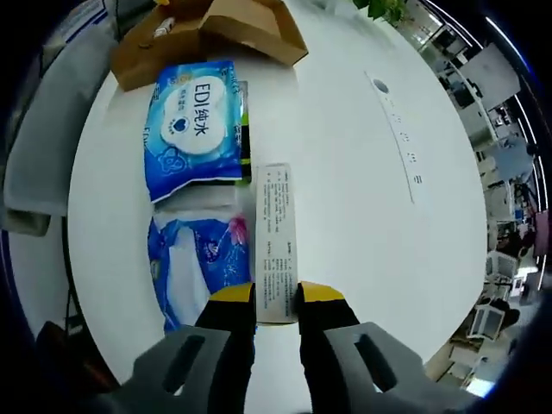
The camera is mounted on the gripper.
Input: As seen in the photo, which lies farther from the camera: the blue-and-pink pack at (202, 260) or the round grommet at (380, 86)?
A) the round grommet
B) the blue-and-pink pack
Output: A
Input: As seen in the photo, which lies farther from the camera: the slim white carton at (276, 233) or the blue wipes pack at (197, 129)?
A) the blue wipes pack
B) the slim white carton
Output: A
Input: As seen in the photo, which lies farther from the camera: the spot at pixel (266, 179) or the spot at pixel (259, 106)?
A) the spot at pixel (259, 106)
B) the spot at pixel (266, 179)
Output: A
